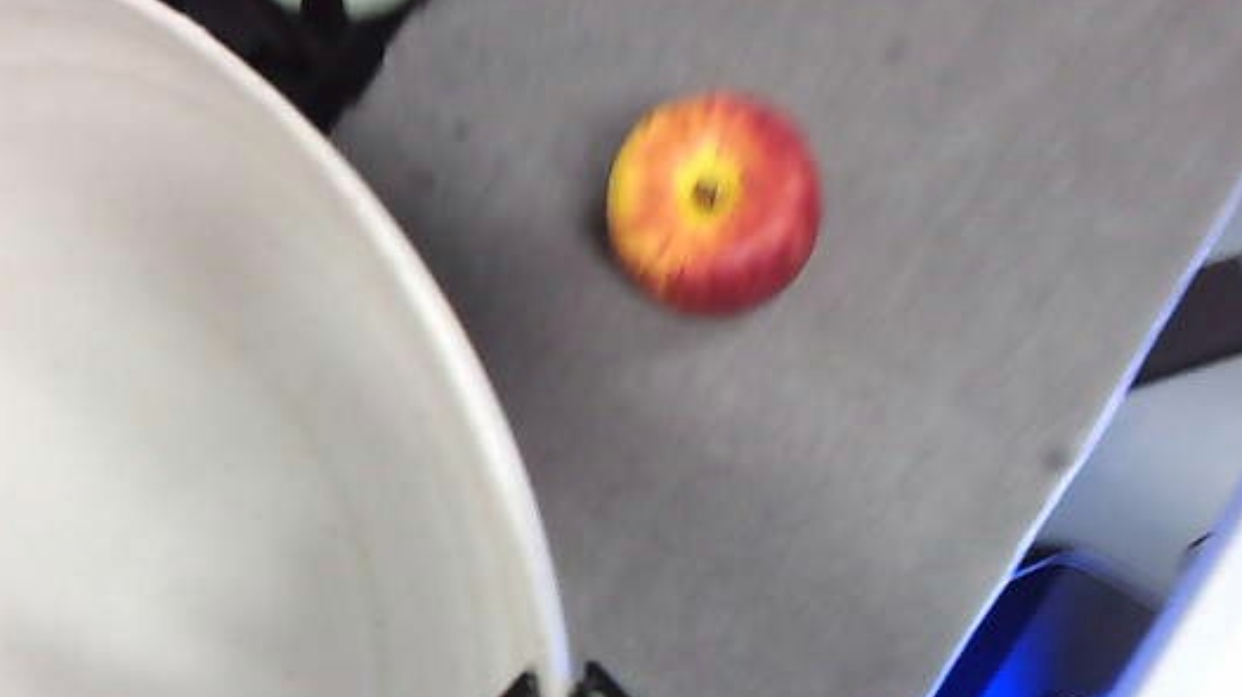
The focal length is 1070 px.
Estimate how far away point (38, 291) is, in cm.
17.5
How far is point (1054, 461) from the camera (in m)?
0.37
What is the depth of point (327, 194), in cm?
13.0
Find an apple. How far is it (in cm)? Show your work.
Location: (716, 173)
Endpoints: (714, 93), (714, 313)
Size in the image = 313 − 93 = 220 px
Physical size ≈ 7.5 cm
Depth = focal length × physical size / size in the image = 1070 × 7.5 / 220 = 36.5 cm
